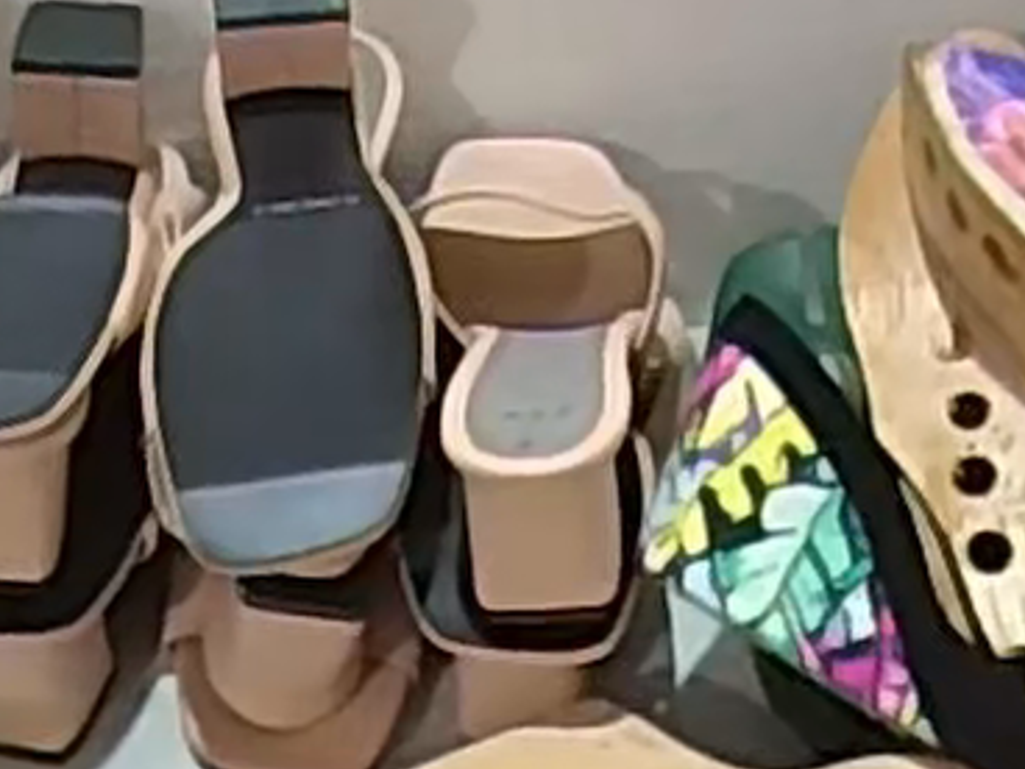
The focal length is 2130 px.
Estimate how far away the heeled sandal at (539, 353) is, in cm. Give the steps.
Endpoints: (529, 135), (574, 623)
Real size ≈ 17.0 cm
Size in the image = √((574 − 529)² + (623 − 135)²) = 490 px
Distance from the camera = focal length × real size / size in the image = 2130 × 17.0 / 490 = 73.9 cm
